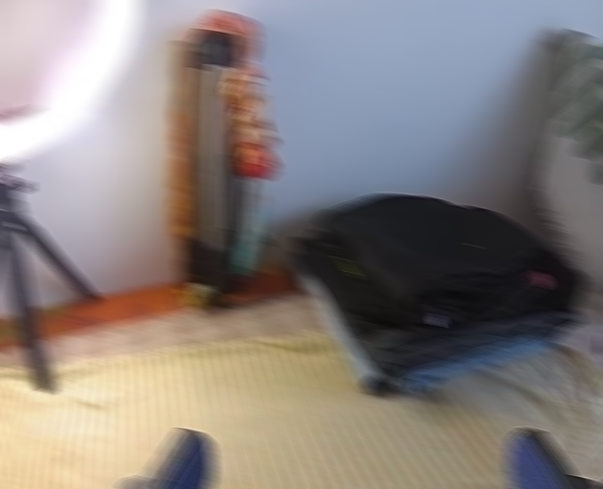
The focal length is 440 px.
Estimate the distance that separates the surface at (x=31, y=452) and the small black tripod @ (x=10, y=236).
18.8 centimeters
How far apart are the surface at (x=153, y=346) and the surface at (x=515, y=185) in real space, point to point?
61.3 centimeters
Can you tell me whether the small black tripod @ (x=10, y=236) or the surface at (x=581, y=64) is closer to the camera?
The small black tripod @ (x=10, y=236)
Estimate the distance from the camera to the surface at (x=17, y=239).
34.3 centimeters
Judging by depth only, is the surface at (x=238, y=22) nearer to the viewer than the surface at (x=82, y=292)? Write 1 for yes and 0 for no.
1
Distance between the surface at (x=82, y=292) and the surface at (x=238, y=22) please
32.9 centimeters
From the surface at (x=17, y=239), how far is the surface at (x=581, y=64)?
77.0 centimeters
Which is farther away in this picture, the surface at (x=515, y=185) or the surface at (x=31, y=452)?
The surface at (x=515, y=185)
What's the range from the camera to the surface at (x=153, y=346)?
38.7 centimeters
